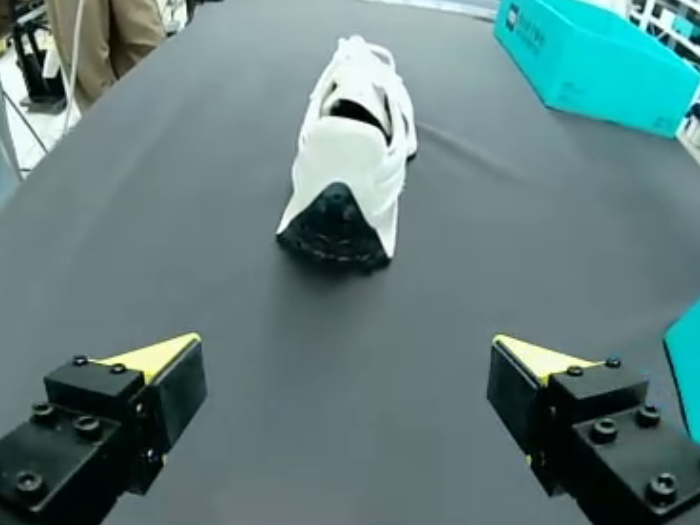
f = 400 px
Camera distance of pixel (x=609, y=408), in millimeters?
67mm
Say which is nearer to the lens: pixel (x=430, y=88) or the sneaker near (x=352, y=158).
The sneaker near (x=352, y=158)
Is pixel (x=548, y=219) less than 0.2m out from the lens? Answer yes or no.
No
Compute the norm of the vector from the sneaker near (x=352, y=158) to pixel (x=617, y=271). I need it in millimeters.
281mm
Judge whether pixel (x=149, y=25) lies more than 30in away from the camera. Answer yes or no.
Yes
